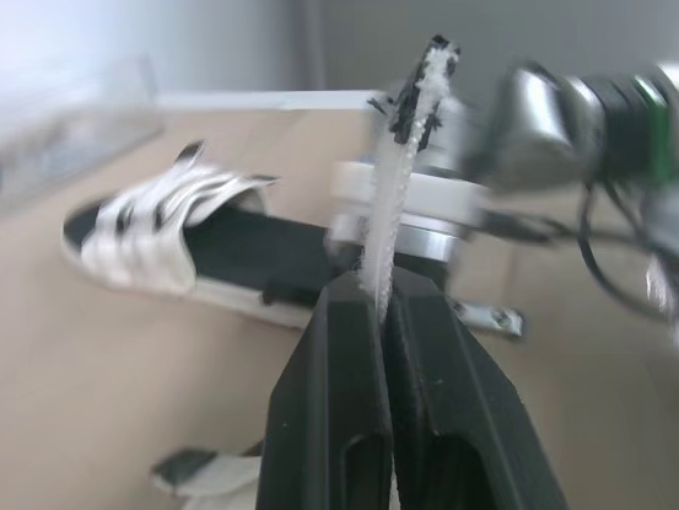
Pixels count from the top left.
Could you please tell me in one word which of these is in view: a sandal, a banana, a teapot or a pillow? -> Sandal.
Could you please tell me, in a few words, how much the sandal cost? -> Sorry, the photo can't show that.
Which has the larger depth value, the spot at pixel [548, 149] or the white strap near [411, 130]? -> spot at pixel [548, 149]
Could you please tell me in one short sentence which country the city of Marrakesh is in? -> Marrakesh is in Morocco.
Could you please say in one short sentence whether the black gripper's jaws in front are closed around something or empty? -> The black jaws are closed around a thin white lace or cord.
